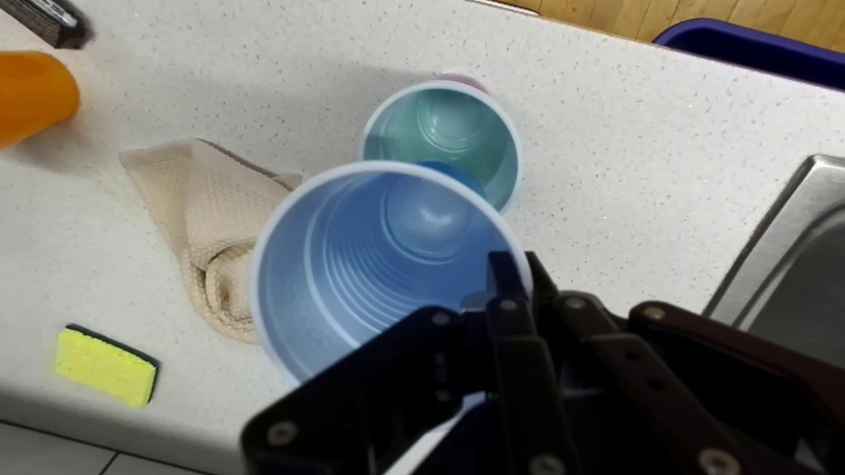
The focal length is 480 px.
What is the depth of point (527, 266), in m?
0.153
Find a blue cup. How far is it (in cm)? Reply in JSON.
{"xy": [383, 233], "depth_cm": 24.5}
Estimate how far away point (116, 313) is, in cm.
53.5
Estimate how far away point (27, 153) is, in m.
0.453
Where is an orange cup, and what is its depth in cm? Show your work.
Pixel: (39, 91)
Edges: (39, 52), (39, 131)
Apparent span = 131 - 52 = 79 px
Physical span: about 6.2 cm
Depth = focal length * physical span / apparent span = 480 * 6.2 / 79 = 37.7 cm
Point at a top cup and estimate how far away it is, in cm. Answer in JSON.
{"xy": [438, 127], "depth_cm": 37.5}
